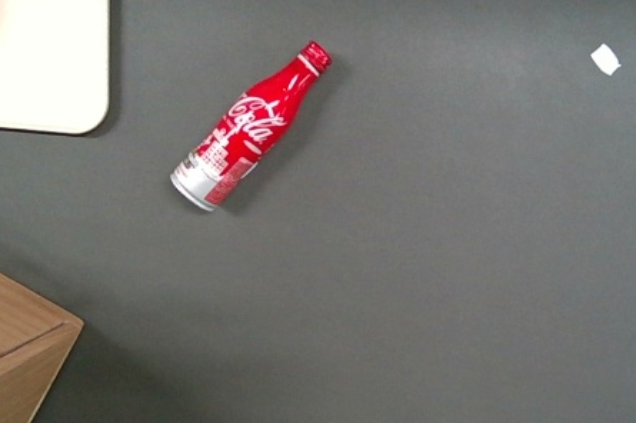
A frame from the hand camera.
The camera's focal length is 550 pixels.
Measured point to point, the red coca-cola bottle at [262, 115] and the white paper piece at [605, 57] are 33.9 centimeters apart.
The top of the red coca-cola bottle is 5.1 centimeters above the table.
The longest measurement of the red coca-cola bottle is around 18.5 centimeters.
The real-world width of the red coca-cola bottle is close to 4.8 centimeters.
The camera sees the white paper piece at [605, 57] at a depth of 53.8 centimeters.
